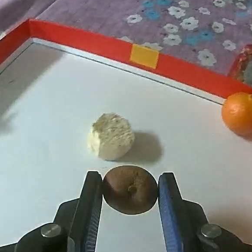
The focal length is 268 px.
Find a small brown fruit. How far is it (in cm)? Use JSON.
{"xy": [130, 195], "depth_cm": 11.2}
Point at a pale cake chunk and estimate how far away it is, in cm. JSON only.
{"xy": [112, 136], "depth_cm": 17.4}
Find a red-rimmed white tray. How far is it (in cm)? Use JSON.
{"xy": [85, 34], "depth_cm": 23.5}
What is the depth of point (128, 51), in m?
0.231
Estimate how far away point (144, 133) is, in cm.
19.9
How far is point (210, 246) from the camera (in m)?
0.071
